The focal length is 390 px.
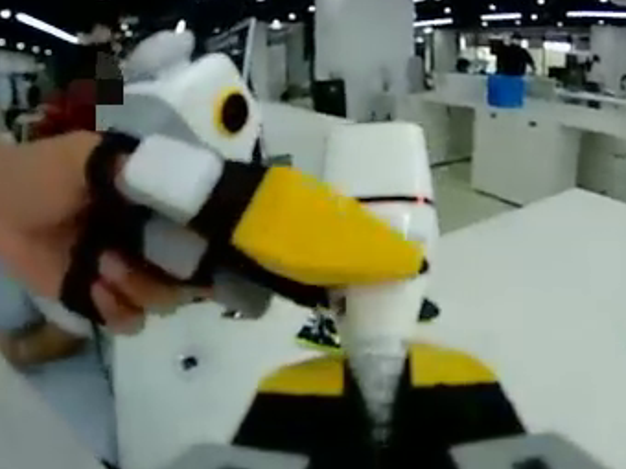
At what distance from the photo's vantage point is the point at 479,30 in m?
4.705

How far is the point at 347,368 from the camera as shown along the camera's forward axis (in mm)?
102

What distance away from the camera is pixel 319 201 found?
0.340 feet

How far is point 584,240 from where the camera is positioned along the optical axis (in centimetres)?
65.0

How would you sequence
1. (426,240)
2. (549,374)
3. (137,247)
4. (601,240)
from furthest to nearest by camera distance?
(601,240) > (549,374) > (137,247) > (426,240)

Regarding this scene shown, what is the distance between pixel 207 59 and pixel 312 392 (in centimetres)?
17.1

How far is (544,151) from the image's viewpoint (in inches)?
91.23

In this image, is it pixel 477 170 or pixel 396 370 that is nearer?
pixel 396 370

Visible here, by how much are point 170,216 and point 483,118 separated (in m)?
3.131

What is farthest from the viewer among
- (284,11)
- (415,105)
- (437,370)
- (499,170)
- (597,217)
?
(284,11)

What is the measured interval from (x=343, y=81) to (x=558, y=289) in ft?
14.584

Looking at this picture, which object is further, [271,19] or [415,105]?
[271,19]

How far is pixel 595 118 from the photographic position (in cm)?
223.8

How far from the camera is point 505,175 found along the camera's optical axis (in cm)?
271.5

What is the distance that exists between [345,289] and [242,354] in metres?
0.415

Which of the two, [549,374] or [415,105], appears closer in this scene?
[549,374]

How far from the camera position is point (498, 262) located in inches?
24.92

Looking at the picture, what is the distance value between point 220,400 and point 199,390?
3.1cm

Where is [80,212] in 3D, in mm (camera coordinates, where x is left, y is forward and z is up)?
(104, 149, 6)

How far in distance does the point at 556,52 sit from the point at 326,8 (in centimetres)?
361.4

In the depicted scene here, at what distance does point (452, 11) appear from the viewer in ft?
15.374

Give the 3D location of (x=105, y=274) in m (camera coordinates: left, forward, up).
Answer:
(0.096, 0.160, -0.021)

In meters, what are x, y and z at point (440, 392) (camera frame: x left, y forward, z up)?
(-0.028, 0.082, -0.038)
